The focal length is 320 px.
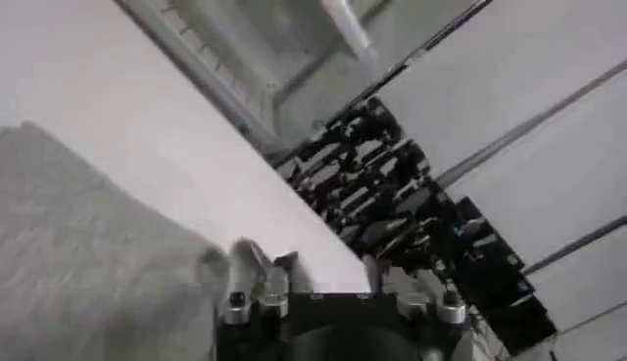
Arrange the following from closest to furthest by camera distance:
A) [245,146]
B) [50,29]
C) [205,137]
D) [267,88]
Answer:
[50,29], [205,137], [245,146], [267,88]

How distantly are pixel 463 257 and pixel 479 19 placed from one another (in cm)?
109.9

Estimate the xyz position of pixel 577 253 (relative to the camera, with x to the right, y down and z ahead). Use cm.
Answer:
(194.0, 50.7, 236.4)

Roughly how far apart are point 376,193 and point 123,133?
3.633 feet

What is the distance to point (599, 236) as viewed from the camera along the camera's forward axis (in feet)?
7.680

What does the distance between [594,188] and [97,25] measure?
282.4 cm

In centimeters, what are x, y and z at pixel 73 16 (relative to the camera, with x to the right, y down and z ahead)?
(-26.2, -18.3, 34.9)

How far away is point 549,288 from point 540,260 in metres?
0.268

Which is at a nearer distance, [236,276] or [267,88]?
[236,276]

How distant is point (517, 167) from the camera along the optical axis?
1980 millimetres

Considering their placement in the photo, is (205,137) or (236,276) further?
(205,137)

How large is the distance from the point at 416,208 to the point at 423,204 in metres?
0.039

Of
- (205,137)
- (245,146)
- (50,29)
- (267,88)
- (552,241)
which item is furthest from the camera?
(552,241)

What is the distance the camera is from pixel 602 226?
238.0 cm

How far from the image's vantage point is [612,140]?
198.4 centimetres

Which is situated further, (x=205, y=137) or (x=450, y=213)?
(x=450, y=213)

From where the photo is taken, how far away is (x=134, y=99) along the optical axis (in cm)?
36.0

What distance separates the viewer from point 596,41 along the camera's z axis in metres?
1.623

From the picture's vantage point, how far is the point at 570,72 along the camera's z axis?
1.690 m

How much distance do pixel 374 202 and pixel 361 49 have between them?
73.7cm

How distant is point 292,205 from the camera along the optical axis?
57.1cm

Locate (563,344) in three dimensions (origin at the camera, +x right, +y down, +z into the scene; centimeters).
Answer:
(209.2, 134.0, 269.3)

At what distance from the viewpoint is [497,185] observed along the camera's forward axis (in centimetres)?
203.5
